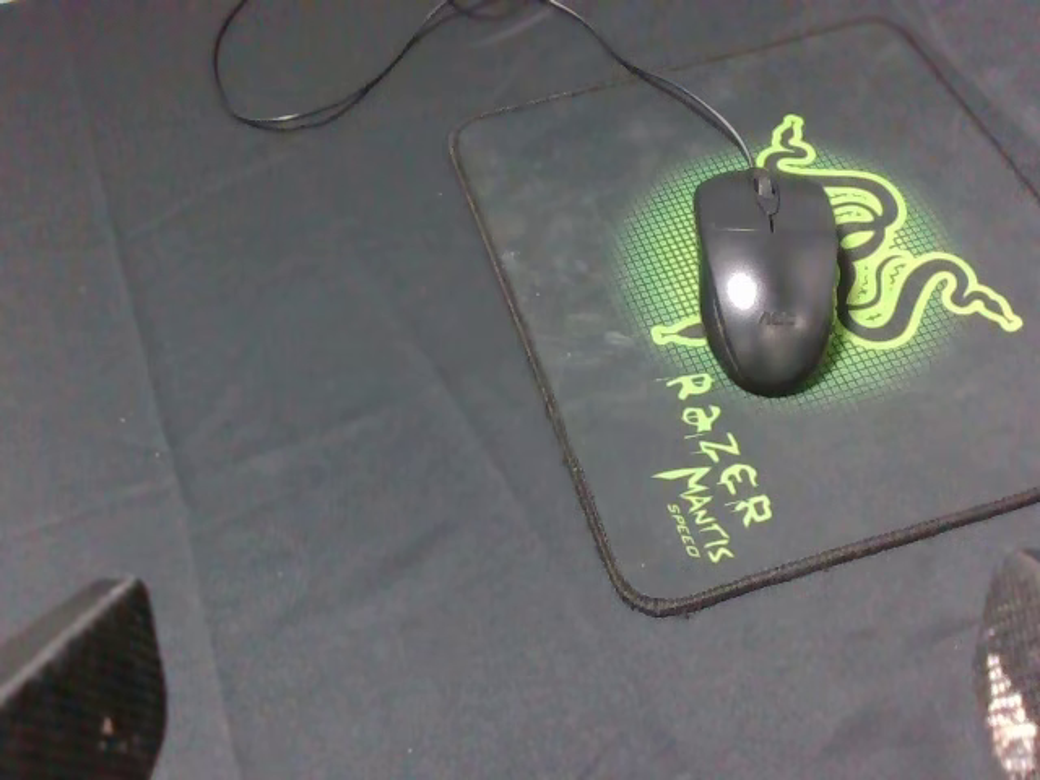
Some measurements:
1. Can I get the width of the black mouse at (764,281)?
About 5.3 cm, judging by the image.
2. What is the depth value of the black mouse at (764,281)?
Roughly 39.3 cm from the viewpoint.
